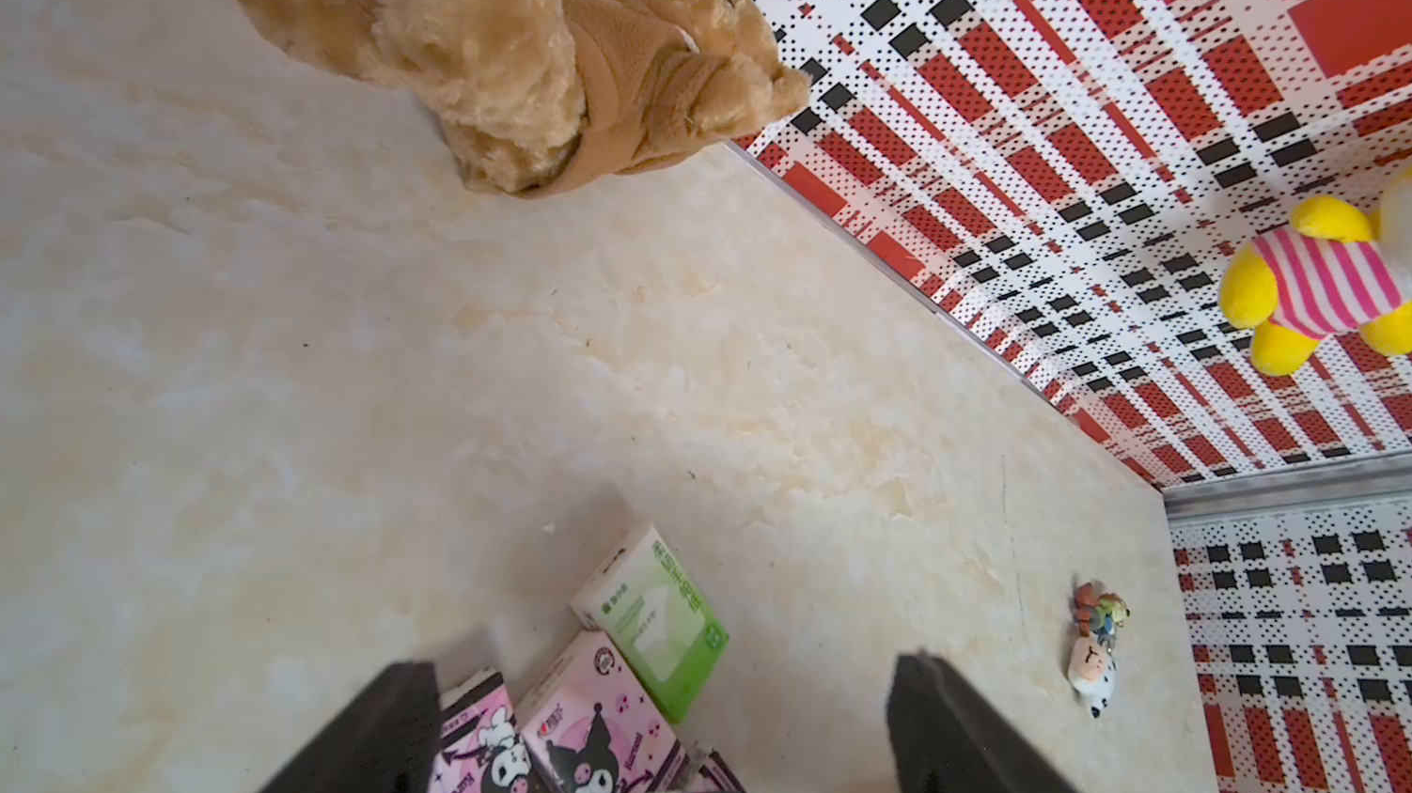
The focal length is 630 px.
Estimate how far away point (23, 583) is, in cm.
21.5
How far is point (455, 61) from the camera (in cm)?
21.6
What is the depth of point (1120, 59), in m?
0.443
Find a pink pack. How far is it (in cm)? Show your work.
Pixel: (606, 749)
Edge pixels: (542, 768), (647, 695)
Apparent span = sqrt((647 - 542)^2 + (768 - 695)^2) = 128 px
Actual span: about 5.4 cm
Depth = focal length * actual span / apparent span = 630 * 5.4 / 128 = 26.6 cm
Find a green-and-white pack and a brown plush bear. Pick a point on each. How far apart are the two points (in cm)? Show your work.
Green-and-white pack: pixel (637, 600), depth: about 31.3 cm
Brown plush bear: pixel (574, 84), depth: about 29.1 cm
Gap in the image plane: about 23.3 cm
Depth gap = 31.3 - 29.1 = 2.2 cm
Distance = sqrt(gap in the image plane^2 + depth gap^2) = sqrt(23.3^2 + 2.2^2) = 23.4 cm
